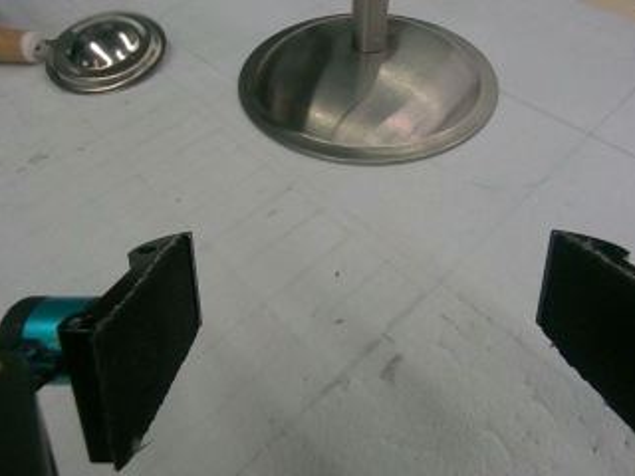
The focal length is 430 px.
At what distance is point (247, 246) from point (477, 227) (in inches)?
3.78

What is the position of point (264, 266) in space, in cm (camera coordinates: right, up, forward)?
(-2.1, -1.1, 17.2)

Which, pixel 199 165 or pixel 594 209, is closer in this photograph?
pixel 594 209

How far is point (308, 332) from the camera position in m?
0.154

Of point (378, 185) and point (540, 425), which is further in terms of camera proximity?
point (378, 185)

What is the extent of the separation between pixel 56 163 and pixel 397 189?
0.549 feet

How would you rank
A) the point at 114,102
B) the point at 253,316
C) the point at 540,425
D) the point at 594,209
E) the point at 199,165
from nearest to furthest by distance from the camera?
the point at 540,425, the point at 253,316, the point at 594,209, the point at 199,165, the point at 114,102

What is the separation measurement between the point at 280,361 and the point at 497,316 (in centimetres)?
7.9

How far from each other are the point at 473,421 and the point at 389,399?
26 mm

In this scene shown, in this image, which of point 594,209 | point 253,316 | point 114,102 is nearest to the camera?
point 253,316

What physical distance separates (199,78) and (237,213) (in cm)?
11.2

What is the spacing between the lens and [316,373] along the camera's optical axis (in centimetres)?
14.4

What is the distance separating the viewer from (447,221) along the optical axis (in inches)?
7.17

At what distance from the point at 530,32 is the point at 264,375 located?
0.270 metres

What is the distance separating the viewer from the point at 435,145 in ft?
0.678

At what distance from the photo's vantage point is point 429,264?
169 millimetres

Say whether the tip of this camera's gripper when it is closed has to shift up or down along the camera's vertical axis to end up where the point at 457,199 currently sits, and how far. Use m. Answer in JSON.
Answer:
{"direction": "up", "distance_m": 0.024}

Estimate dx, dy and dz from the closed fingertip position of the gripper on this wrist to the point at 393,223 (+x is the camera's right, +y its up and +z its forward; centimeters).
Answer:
(2.2, 1.3, 7.1)

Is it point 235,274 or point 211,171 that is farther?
point 211,171

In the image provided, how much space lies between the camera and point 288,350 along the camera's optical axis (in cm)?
15.0

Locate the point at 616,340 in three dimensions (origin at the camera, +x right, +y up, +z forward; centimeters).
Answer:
(5.2, -1.8, 7.5)

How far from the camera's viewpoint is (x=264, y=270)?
0.170 metres

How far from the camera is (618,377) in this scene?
7.5 centimetres

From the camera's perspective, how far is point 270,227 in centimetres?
18.4

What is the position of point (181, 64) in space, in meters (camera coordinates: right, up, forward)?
(-0.084, 0.107, 0.267)

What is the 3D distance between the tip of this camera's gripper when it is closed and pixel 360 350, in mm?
49

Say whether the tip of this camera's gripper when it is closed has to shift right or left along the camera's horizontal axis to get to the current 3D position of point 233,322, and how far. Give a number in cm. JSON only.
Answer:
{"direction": "left", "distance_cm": 4.1}
